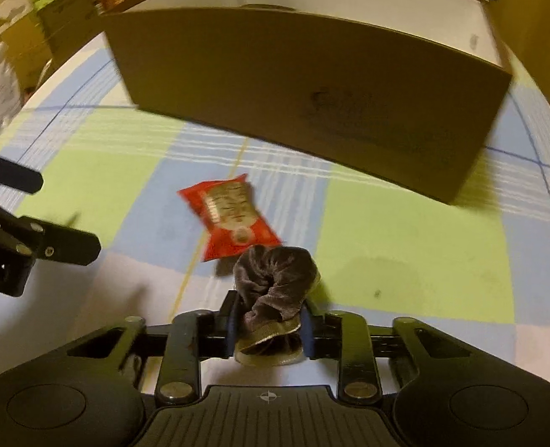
Tell me if the scrunchie at (x=275, y=282) is nearer to the camera than 27 centimetres. Answer yes or no.
yes
How far off is pixel (x=157, y=310) from whoever took this picture? Roughly is fine. Write numbers in words.
eighteen centimetres
Tell me how far into the scene pixel (x=353, y=201) sits, measured from the camera. Roughly is fine. Write numbers in words.
twenty-three centimetres
what is distance of pixel (x=395, y=141) to the camera
Roughly is fine. Write numbers in words.
twenty centimetres
Depth reading at pixel (x=16, y=349)? Roughly is fine. Write numbers in words.
sixteen centimetres
